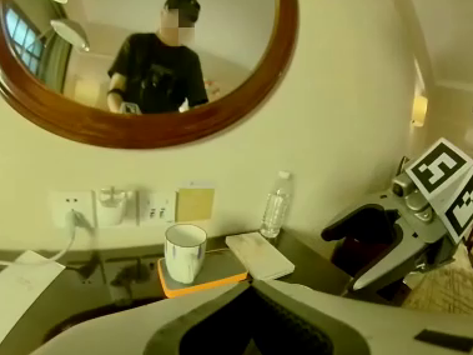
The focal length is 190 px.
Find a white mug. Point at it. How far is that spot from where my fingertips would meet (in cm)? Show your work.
Where the fingertips would meet: pixel (260, 272), depth ≈ 11.0 cm
White mug: pixel (186, 240), depth ≈ 36.2 cm
Ahead = object depth - fingertip depth = 36.2 - 11.0 = 25.2 cm
Right of the fingertips ≈ -13.1 cm
Down from the fingertips ≈ 5.8 cm
Distance = √(ahead² + right² + down²) = √(25.2² + (-13.1)² + 5.8²) = 29.0 cm
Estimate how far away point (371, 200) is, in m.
0.236
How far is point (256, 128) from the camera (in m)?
0.530
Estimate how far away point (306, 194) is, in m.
0.777
